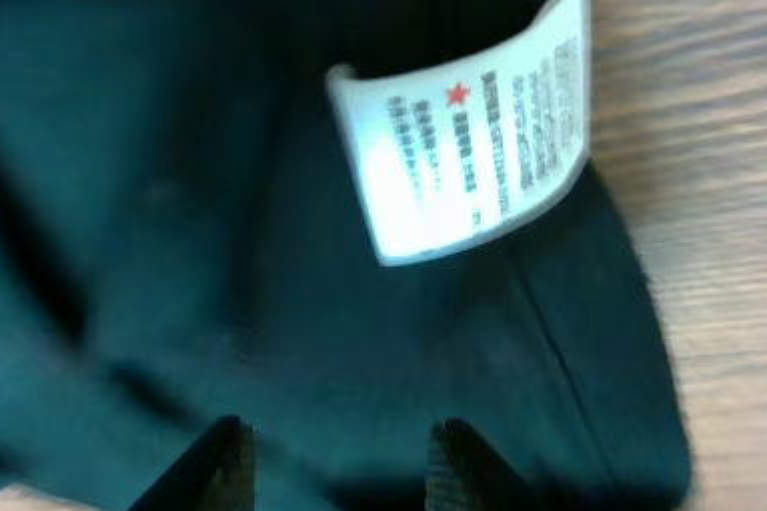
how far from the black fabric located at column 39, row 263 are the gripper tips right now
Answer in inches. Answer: 3.9 in
